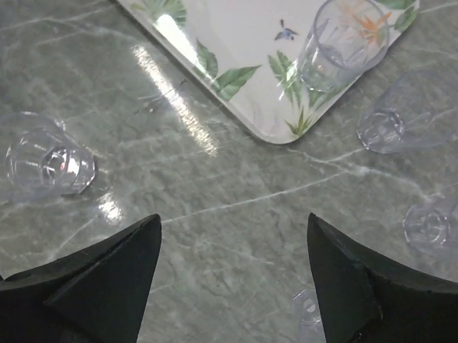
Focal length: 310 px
What's the along-axis gap between the gripper tips and the leaf-printed white tray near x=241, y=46? Round it. Approx. 31 centimeters.
